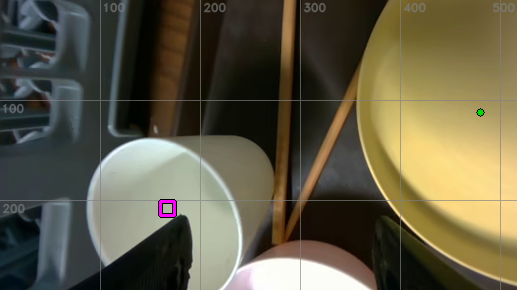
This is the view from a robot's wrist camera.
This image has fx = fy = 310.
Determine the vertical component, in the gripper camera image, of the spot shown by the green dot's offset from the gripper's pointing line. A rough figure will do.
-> 7mm up
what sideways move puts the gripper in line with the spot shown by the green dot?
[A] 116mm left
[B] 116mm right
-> B
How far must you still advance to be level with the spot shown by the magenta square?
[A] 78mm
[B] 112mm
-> A
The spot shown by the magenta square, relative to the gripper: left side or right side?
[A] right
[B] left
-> B
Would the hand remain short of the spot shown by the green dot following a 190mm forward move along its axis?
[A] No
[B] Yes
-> A
